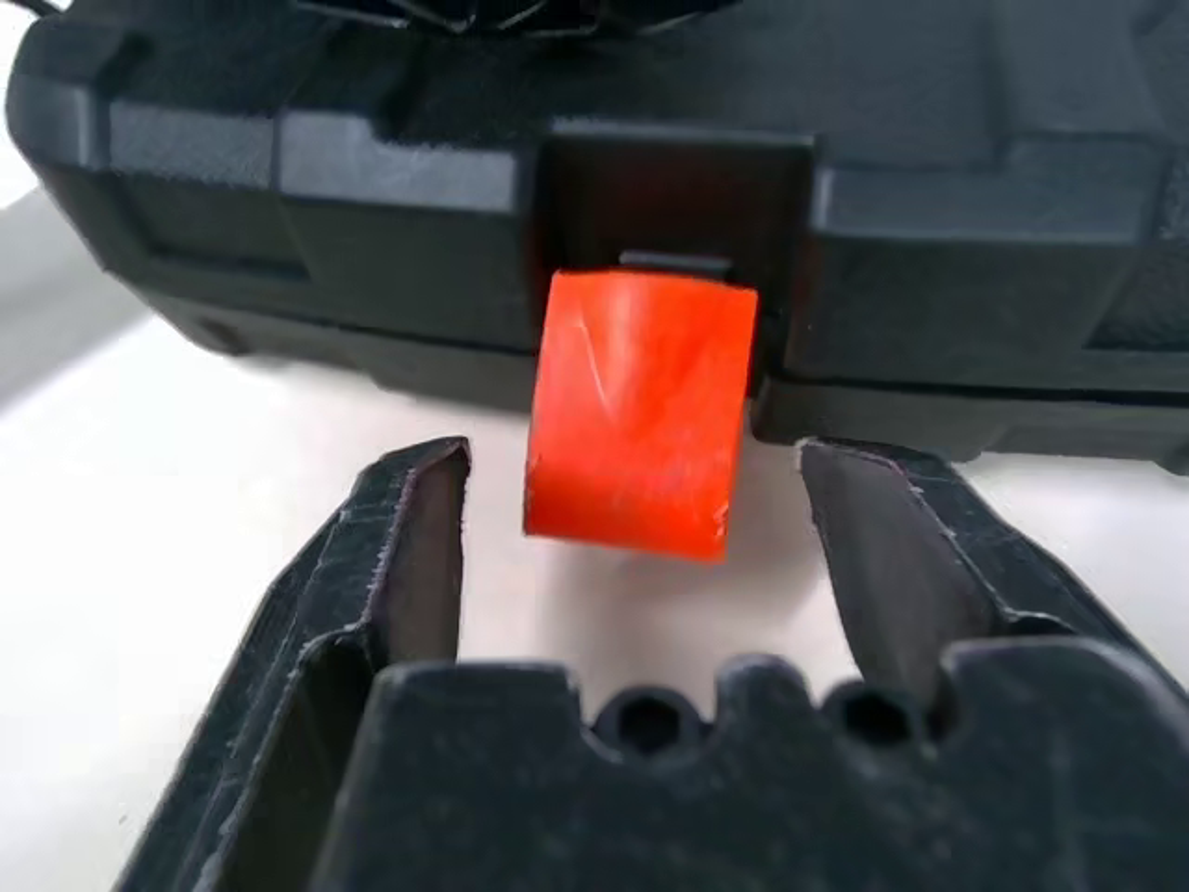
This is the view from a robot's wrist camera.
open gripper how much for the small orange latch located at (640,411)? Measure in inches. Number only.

1.1

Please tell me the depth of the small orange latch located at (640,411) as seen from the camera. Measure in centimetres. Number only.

9.3

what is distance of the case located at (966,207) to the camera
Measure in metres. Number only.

0.083

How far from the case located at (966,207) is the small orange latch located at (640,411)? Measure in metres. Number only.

0.045

